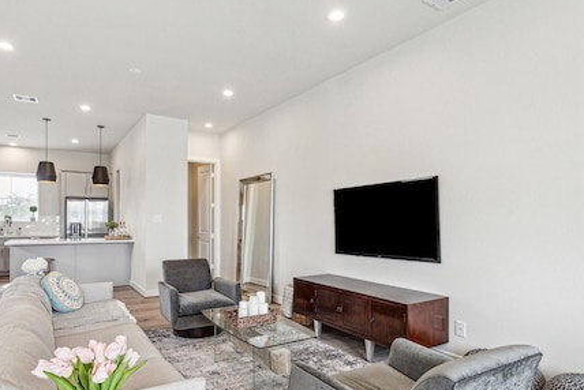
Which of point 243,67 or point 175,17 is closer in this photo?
point 175,17

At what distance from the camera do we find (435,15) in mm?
3381

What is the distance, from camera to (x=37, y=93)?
15.5 ft

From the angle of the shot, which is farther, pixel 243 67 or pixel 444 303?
pixel 243 67

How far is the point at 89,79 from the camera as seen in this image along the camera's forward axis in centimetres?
433

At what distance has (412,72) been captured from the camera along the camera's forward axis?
3765mm

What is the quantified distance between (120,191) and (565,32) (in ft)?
24.4

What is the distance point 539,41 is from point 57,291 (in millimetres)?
4292

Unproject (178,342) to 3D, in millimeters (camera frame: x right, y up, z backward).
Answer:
(-1184, -1526, -3519)

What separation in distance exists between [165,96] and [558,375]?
499 centimetres

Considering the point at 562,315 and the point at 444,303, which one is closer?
the point at 562,315

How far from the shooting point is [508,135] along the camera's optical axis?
304 centimetres

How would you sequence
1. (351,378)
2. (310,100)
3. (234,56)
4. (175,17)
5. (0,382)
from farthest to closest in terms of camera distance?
(310,100) → (234,56) → (175,17) → (351,378) → (0,382)

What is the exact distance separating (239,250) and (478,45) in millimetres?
4491

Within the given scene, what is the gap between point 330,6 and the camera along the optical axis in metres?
3.13

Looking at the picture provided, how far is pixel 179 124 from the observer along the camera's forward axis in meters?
6.03

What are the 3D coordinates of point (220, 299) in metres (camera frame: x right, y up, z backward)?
(-0.78, -1.12, -3.73)

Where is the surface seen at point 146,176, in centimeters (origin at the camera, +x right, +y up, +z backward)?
(-235, 28, -562)

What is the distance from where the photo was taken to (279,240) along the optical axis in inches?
214

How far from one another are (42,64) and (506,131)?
181 inches

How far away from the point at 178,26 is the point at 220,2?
555 mm

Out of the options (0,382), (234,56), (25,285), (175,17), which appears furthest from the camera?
(234,56)

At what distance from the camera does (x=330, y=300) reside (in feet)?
12.3
